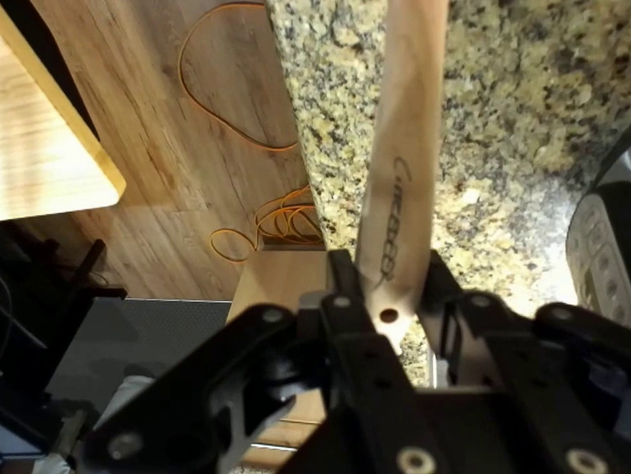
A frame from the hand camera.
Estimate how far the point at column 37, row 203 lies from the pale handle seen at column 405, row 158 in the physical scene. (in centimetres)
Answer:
41.3 centimetres
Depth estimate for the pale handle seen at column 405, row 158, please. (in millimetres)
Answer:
142 millimetres
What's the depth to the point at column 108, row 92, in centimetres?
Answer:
146.7 centimetres
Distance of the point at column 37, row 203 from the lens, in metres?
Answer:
0.441 metres
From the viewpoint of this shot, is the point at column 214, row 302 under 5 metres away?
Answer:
yep
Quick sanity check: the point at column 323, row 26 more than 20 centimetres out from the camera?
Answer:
yep
